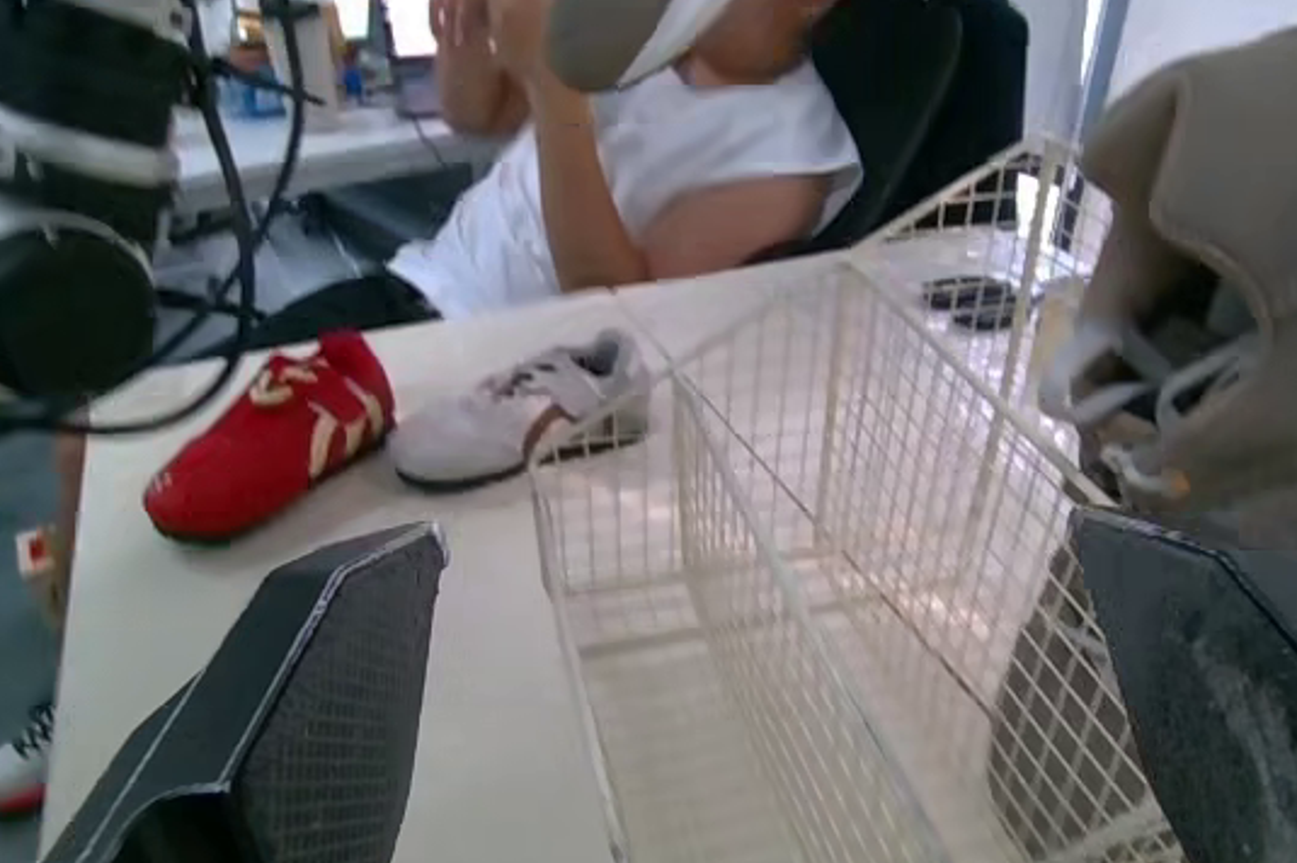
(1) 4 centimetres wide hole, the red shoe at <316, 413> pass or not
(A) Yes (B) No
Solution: B
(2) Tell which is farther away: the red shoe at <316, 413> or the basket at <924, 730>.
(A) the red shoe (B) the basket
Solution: A
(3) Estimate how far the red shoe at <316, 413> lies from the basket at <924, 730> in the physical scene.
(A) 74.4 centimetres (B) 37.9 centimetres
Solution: B
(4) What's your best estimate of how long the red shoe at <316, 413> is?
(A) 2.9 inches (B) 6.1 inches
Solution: B
